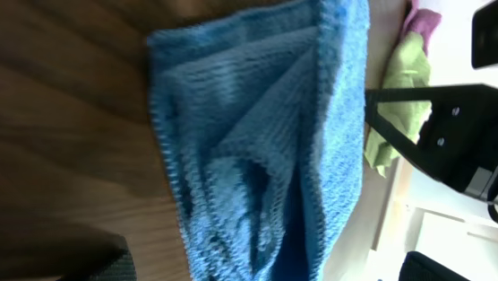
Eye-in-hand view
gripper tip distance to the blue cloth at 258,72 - 6.2 cm.
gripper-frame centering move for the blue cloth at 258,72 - Left: 0.1 cm and up: 5.7 cm.
